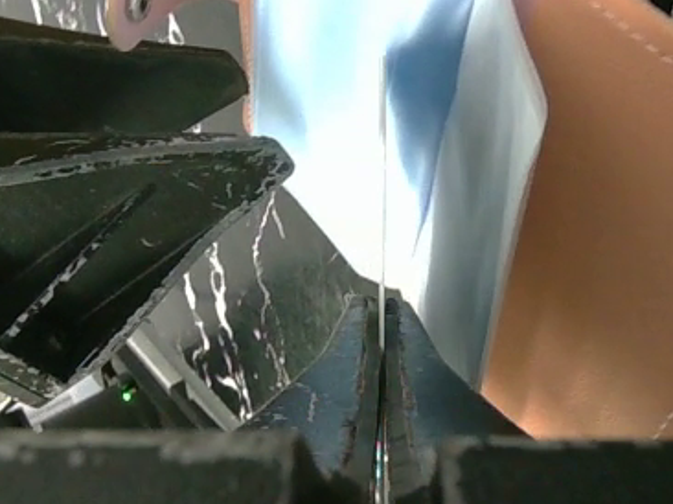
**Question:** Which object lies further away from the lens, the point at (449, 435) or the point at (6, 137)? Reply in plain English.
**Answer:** The point at (6, 137), it's more distant.

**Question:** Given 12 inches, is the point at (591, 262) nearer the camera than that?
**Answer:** yes

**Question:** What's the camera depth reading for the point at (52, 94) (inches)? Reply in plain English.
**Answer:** Close to 8.1 inches.

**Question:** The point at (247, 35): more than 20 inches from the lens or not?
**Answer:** no

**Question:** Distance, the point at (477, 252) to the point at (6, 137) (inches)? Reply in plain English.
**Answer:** I get 4.0 inches.

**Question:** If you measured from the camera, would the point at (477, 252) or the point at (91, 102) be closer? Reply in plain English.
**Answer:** the point at (477, 252)

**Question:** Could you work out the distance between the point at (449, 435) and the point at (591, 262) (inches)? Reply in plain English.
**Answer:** Roughly 2.3 inches.

